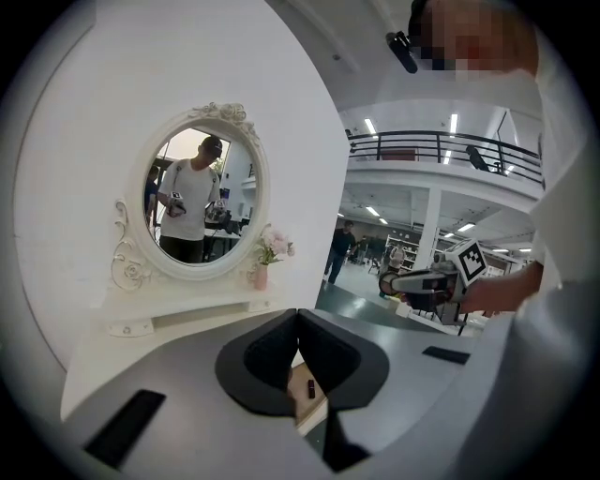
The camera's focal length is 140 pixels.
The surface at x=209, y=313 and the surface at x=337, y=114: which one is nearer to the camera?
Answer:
surface at x=209, y=313
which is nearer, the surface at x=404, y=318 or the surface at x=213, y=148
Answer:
surface at x=213, y=148
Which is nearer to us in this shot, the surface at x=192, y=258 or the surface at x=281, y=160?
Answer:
surface at x=192, y=258
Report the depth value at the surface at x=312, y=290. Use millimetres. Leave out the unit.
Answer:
1178
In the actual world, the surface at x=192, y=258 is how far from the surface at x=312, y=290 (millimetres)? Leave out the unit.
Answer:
951
